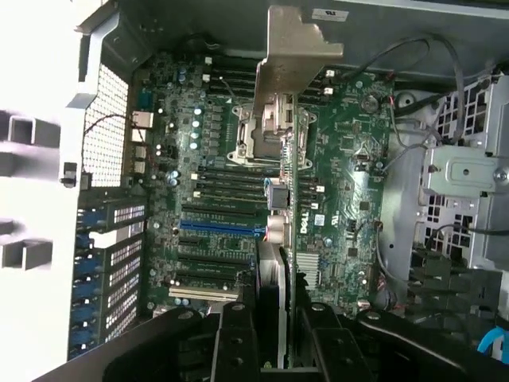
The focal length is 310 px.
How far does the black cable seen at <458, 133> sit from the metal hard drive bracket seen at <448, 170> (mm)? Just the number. 39
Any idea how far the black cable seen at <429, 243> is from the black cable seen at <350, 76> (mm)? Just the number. 209
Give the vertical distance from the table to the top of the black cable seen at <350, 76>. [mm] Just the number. 108
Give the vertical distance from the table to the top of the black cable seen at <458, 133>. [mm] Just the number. 111
